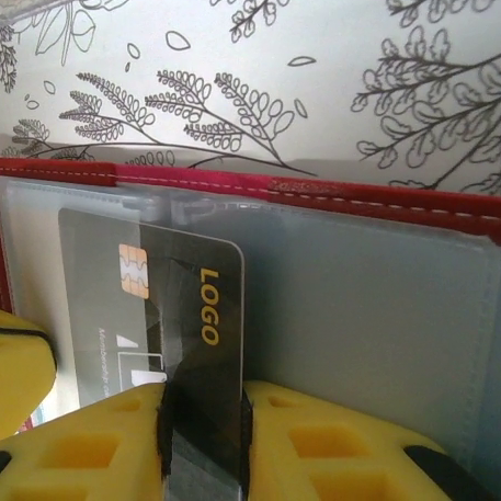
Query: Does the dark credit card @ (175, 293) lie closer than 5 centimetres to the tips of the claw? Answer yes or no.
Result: yes
